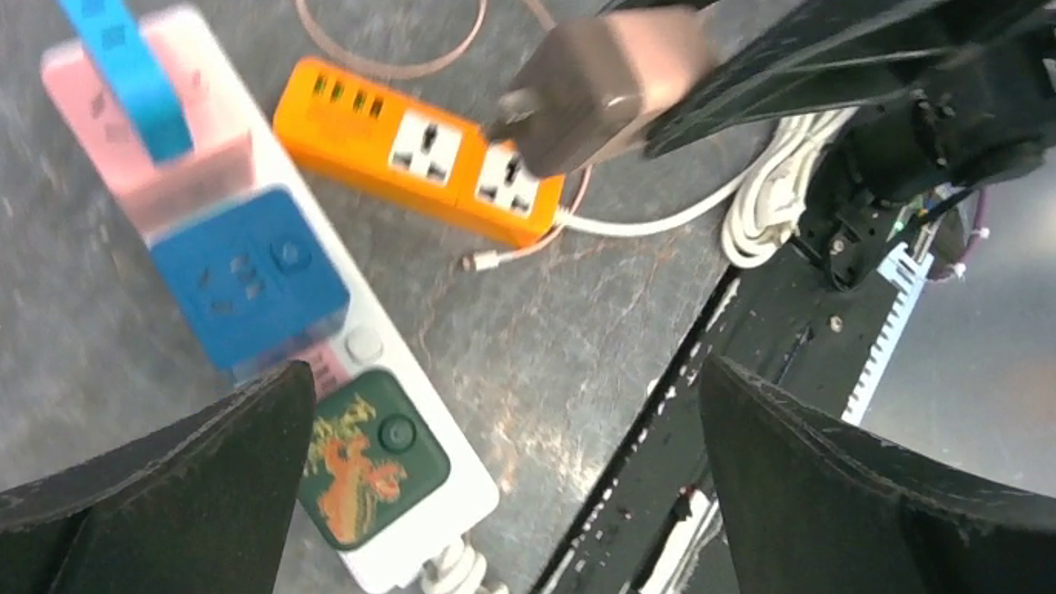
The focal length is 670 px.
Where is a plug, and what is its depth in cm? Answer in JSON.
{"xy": [618, 64], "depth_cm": 15.2}
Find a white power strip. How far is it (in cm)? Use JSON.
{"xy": [369, 347], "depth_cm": 32.7}
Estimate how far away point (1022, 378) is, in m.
0.506
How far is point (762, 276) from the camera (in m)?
0.451
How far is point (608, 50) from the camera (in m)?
0.152
